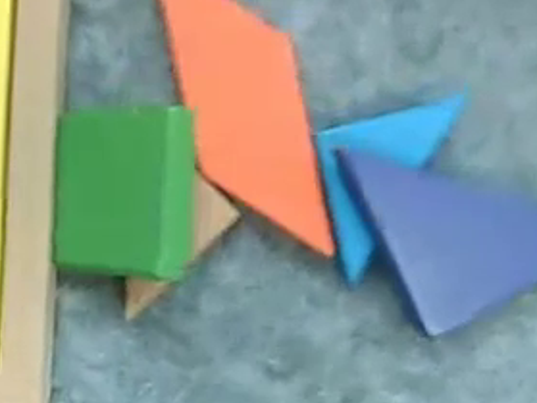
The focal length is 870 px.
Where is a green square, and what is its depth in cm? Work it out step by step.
Position in the image: (127, 188)
Endpoints: (124, 273), (128, 106)
Span in the image = sqrt((128 - 124)^2 + (273 - 106)^2) = 167 px
Actual span: about 3.6 cm
Distance from the camera = focal length * actual span / span in the image = 870 * 3.6 / 167 = 18.8 cm
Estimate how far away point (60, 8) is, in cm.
19.6
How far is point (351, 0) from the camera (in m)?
0.20
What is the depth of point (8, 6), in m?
0.20
